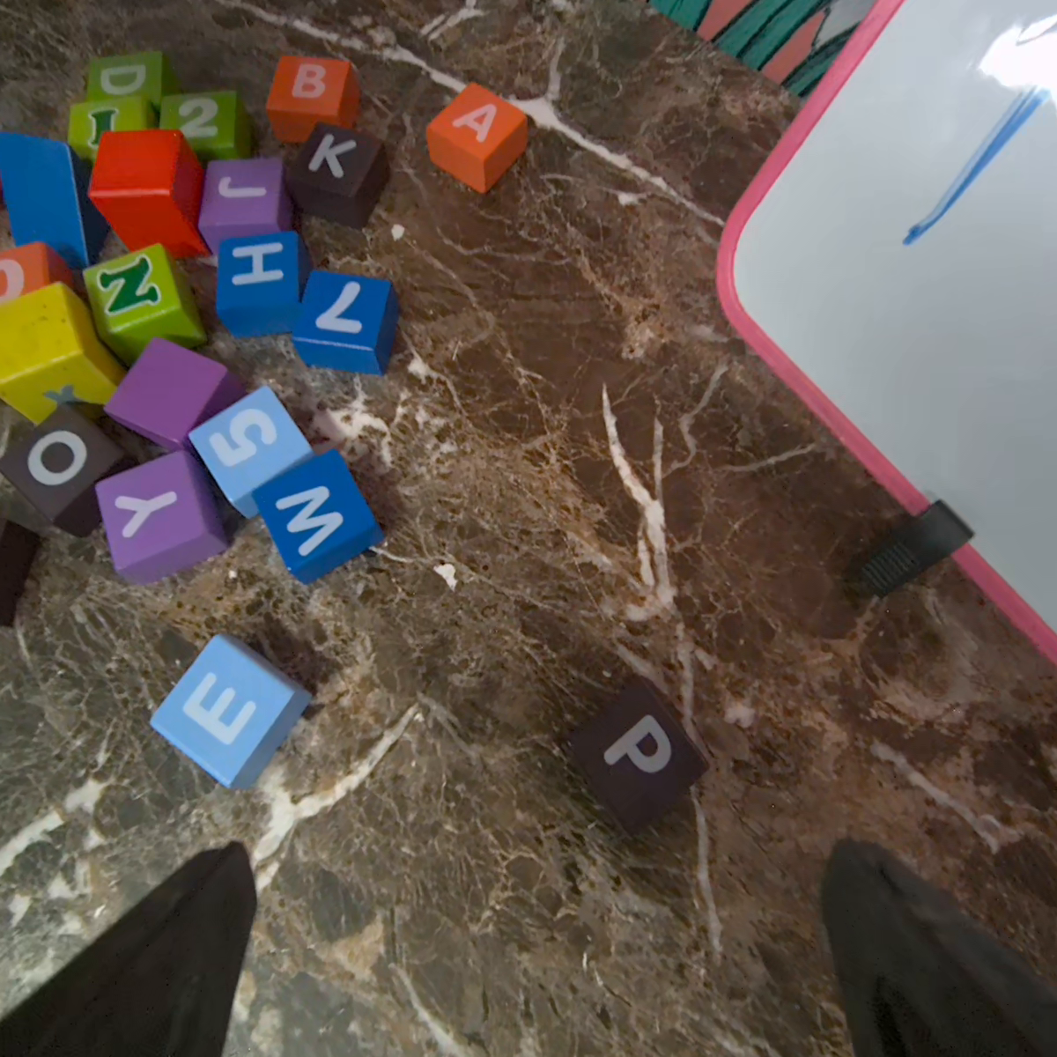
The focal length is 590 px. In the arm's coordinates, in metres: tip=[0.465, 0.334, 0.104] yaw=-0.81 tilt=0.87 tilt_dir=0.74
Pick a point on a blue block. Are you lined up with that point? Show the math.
Blue block: pixel (232, 706)
Where the gripper would land if it went straight down: (520, 851)
Offset right in the image ≈ -0.082 m
Offset up in the image ≈ 0.034 m
Image right, in the arm's axes = (cos(yaw), sin(yaw)) = (cos(-0.81), sin(-0.81)) = (0.689, -0.724)
Image up, in the arm's axes = (-sin(yaw), cos(yaw)) = (0.724, 0.689)
Move = offset right × image right + offset up × image up = -0.082 × (0.689, -0.724) + 0.034 × (0.724, 0.689) = (-0.032, 0.083) m
Target = tip + move = (0.465, 0.334) + (-0.032, 0.083) = (0.433, 0.417) m
Length of the move = √((-0.032)² + 0.083²) = 0.089 m
Lined up (within 0.02 m)? 0.089 ≥ 0.02, so no
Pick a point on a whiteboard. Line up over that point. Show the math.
Whiteboard: pixel (1049, 258)
Where the gripper would land if it went straight down: (520, 851)
Offset right in the image ≈ 0.126 m
Offset up in the image ≈ 0.128 m
Image right, in the arm's axes = (cos(yaw), sin(yaw)) = (cos(-0.81), sin(-0.81)) = (0.689, -0.724)
Image up, in the arm's axes = (-sin(yaw), cos(yaw)) = (0.724, 0.689)
Move = offset right × image right + offset up × image up = 0.126 × (0.689, -0.724) + 0.128 × (0.724, 0.689) = (0.179, -0.003) m
Target = tip + move = (0.465, 0.334) + (0.179, -0.003) = (0.644, 0.331) m
Length of the move = √(0.179² + (-0.003)²) = 0.179 m
Lined up before the move (within 0.02 m)? 0.179 ≥ 0.02, so no
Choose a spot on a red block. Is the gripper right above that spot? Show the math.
Red block: pixel (144, 185)
Where the gripper would land if it went straight down: (520, 851)
Offset right in the image ≈ -0.136 m
Offset up in the image ≈ 0.196 m
Image right, in the arm's axes = (cos(yaw), sin(yaw)) = (cos(-0.81), sin(-0.81)) = (0.689, -0.724)
Image up, in the arm's axes = (-sin(yaw), cos(yaw)) = (0.724, 0.689)
Move = offset right × image right + offset up × image up = -0.136 × (0.689, -0.724) + 0.196 × (0.724, 0.689) = (0.048, 0.234) m
Target = tip + move = (0.465, 0.334) + (0.048, 0.234) = (0.513, 0.568) m
Length of the move = √(0.048² + 0.234²) = 0.239 m
Lined up (within 0.02 m)? 0.239 ≥ 0.02, so no
